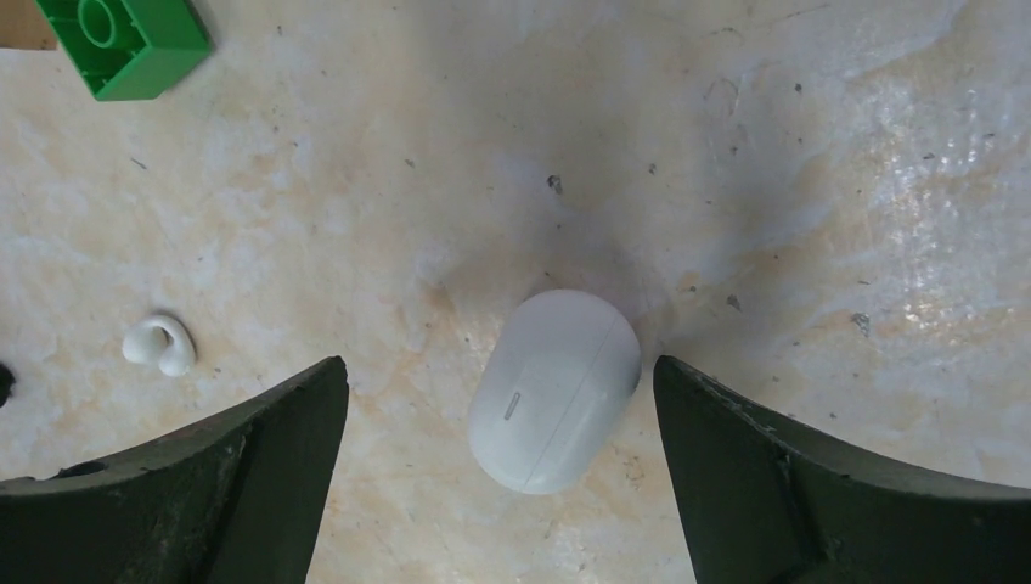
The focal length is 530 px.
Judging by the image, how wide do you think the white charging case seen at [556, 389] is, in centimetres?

approx. 3.9 centimeters

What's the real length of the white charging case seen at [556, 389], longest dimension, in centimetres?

approx. 6.1 centimeters

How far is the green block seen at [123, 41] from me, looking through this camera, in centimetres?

approx. 14.7 centimeters

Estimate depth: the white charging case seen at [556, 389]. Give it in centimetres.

approx. 13.8 centimeters

